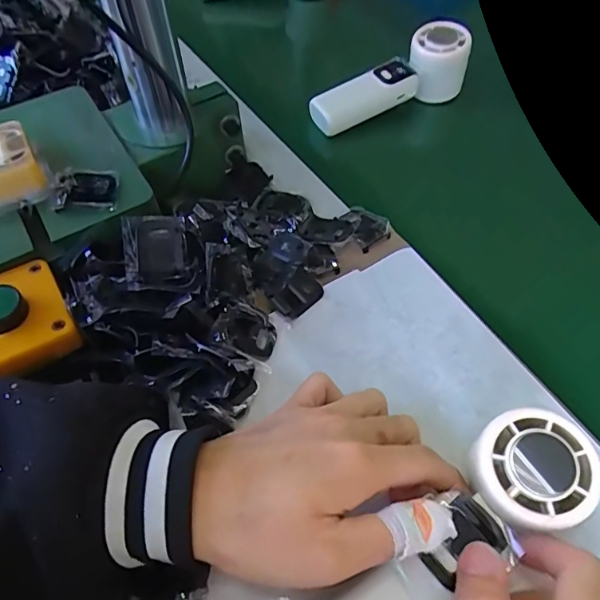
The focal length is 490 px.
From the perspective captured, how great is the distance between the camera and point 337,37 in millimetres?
698

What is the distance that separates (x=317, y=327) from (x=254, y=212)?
11.7 centimetres

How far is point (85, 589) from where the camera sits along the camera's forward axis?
0.747 feet

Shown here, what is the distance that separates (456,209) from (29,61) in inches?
19.18

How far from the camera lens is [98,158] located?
1.182 ft

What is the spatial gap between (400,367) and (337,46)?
565 millimetres

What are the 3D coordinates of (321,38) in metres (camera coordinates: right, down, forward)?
(0.030, -0.375, 0.701)

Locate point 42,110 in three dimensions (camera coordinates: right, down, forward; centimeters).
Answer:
(-21.0, -15.5, 39.9)

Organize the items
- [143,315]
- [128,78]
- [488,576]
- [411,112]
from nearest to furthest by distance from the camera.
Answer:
[488,576] → [143,315] → [128,78] → [411,112]

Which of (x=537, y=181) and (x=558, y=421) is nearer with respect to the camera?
(x=558, y=421)

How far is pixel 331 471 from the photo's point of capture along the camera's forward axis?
8.71 inches

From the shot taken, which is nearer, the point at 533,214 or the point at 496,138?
the point at 496,138

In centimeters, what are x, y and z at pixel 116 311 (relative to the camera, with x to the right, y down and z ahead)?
(-11.2, 0.7, 29.9)

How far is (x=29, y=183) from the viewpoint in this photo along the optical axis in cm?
33.3

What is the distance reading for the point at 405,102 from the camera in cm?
48.3

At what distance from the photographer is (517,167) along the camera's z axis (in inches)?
22.69

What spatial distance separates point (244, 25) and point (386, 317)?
1.750 feet

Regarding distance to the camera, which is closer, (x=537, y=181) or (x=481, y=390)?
(x=481, y=390)

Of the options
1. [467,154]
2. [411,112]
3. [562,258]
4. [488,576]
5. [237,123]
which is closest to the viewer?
[488,576]

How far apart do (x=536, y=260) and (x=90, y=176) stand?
0.537 m

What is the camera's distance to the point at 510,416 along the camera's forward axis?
24.7 centimetres

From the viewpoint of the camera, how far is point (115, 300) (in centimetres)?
30.9

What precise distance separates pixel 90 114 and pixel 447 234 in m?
0.430
